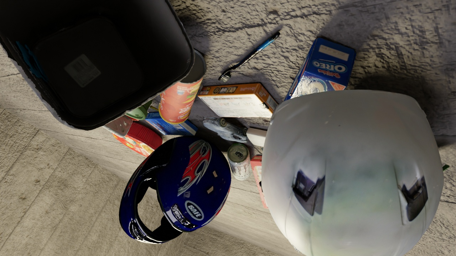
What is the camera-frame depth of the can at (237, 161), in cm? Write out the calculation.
Edge pixels: (237, 143), (241, 180)
Actual size parallel to the image plane ≈ 10.3 cm
Apparent size = √((241 − 237)² + (180 − 143)²) = 37 px
Focal length ≈ 330 px
Distance = focal length × actual size / apparent size = 330 × 10.3 / 37 = 91.9 cm
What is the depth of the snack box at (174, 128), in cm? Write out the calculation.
Edge pixels: (144, 119), (195, 133)
Actual size parallel to the image plane ≈ 14.8 cm
Apparent size = √((195 − 144)² + (133 − 119)²) = 53 px
Distance = focal length × actual size / apparent size = 330 × 14.8 / 53 = 92.2 cm
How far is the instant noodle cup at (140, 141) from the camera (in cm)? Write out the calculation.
Edge pixels: (112, 133), (149, 155)
Actual size parallel to the image plane ≈ 14.7 cm
Apparent size = √((149 − 112)² + (155 − 133)²) = 43 px
Distance = focal length × actual size / apparent size = 330 × 14.7 / 43 = 112.8 cm
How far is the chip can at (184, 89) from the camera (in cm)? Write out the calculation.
Edge pixels: (195, 50), (168, 123)
Actual size parallel to the image plane ≈ 15.3 cm
Apparent size = √((195 − 168)² + (123 − 50)²) = 78 px
Distance = focal length × actual size / apparent size = 330 × 15.3 / 78 = 64.7 cm
